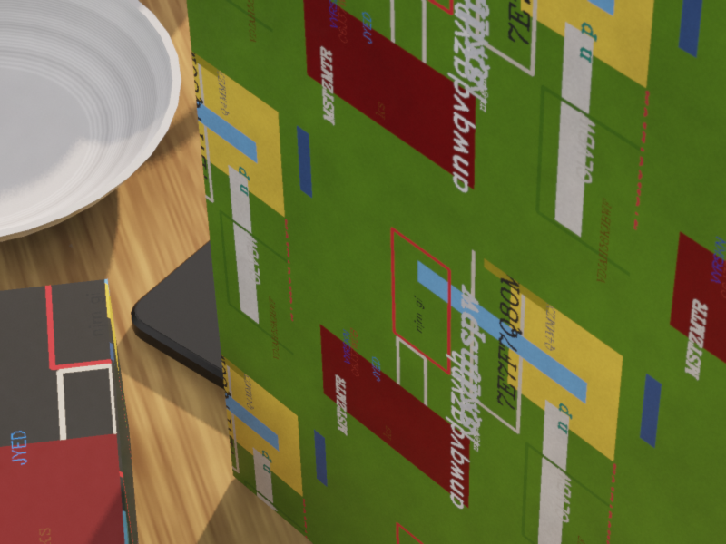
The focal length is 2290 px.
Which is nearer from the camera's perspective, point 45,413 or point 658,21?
point 658,21

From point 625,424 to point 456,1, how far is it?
110 mm

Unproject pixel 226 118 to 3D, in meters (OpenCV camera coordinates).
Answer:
(-0.036, -0.041, 0.606)

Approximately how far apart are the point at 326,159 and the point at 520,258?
6.9cm

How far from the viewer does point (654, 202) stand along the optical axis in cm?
48.2

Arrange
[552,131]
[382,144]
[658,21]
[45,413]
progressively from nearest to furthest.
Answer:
[658,21] → [552,131] → [382,144] → [45,413]

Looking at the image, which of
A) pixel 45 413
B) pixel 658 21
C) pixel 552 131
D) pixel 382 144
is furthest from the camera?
pixel 45 413

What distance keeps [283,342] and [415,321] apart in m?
0.073

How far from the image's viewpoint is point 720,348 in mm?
492

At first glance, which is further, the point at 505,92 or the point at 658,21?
the point at 505,92

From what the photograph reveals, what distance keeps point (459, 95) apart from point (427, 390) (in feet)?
0.359

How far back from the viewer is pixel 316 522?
697 mm

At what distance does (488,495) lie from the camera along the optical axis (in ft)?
1.985

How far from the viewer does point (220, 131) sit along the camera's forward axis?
613 mm

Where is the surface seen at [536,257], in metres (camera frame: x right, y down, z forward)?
(0.040, -0.003, 0.528)

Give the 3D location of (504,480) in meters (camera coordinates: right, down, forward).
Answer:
(0.037, 0.054, 0.594)

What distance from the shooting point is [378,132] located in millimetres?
552

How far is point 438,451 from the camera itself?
613mm

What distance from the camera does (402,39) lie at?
20.59 inches

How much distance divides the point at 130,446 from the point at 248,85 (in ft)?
0.598

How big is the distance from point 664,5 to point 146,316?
35.2 cm

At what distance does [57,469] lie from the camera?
25.16 inches
